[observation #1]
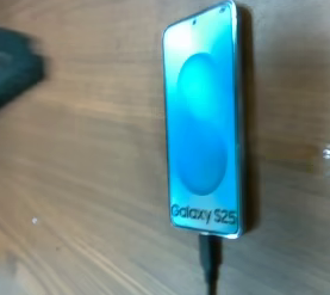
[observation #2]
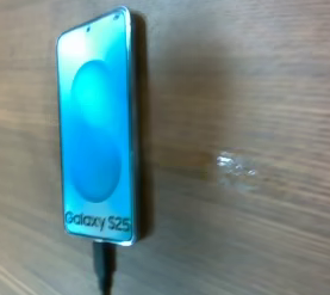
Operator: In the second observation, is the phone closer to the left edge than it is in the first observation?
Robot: yes
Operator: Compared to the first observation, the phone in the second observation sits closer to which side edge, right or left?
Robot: left
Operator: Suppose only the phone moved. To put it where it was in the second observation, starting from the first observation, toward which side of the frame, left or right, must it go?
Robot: left
